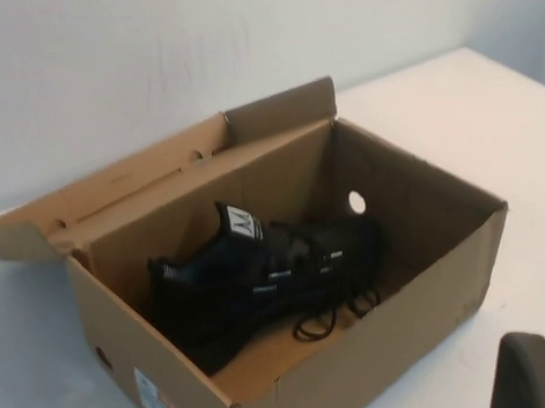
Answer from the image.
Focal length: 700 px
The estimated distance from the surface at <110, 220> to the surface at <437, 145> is 18.4 in.
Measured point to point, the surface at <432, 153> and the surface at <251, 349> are 15.7 in apart.
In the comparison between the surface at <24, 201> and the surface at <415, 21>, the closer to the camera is the surface at <24, 201>.
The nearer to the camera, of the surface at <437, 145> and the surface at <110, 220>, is the surface at <110, 220>.
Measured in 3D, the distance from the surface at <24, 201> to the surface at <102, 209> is 4.3 in.
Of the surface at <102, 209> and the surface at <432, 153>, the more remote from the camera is the surface at <432, 153>.
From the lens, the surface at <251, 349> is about 25.1 in away.
